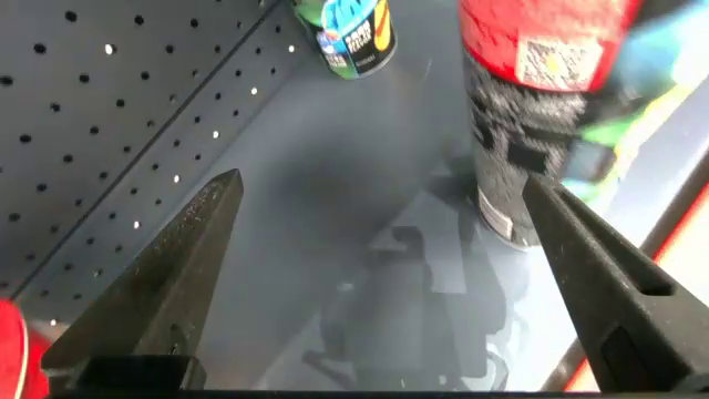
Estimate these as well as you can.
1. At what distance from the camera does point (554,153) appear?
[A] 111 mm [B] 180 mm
[A] 111 mm
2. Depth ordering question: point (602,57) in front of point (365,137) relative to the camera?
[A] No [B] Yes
[B] Yes
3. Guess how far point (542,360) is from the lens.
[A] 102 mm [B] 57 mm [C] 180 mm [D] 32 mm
[C] 180 mm
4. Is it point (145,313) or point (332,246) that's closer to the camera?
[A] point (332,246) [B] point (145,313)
[B] point (145,313)
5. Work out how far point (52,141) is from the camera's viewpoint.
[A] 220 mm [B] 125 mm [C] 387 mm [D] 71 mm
[A] 220 mm
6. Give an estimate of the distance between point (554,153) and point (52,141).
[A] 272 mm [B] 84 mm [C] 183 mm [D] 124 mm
[A] 272 mm
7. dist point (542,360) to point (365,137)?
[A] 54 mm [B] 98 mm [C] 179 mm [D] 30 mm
[C] 179 mm
